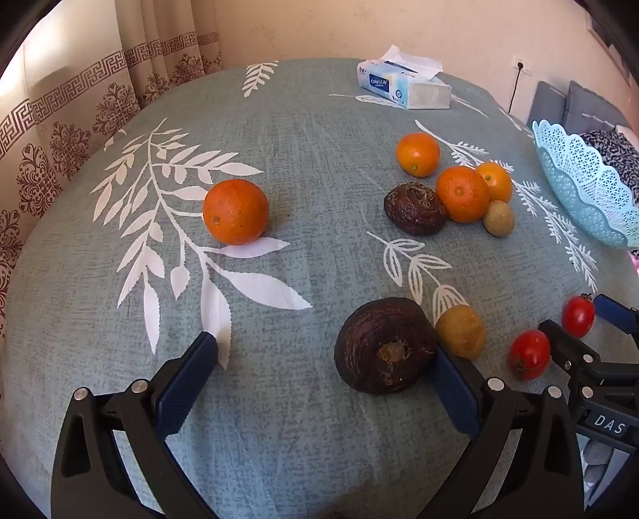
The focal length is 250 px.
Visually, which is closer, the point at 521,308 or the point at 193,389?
the point at 193,389

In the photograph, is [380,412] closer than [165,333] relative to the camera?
Yes

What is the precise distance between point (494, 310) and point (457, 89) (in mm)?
482

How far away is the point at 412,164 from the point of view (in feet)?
0.55

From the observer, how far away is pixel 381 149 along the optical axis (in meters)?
0.20

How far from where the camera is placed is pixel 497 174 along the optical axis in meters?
0.14

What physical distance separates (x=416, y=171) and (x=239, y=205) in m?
0.13

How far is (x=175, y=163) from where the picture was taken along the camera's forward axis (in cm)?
20.3

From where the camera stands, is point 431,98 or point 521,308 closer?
point 521,308

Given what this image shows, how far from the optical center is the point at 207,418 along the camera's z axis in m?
0.09

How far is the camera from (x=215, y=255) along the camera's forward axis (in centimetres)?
14.0

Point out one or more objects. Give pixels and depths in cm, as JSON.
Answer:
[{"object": "tissue pack", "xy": [403, 82], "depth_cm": 23.6}, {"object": "leaf-patterned counter", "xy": [304, 159], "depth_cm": 19.3}]

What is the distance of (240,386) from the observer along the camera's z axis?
3.84 inches

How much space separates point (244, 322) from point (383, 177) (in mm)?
144

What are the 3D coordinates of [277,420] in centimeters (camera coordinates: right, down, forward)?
(-1.6, 6.6, 8.8)

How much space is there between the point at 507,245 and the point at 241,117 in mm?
304

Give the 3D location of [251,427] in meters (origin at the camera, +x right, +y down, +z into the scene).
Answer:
(-0.028, 0.070, 0.086)

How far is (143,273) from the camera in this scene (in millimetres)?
132
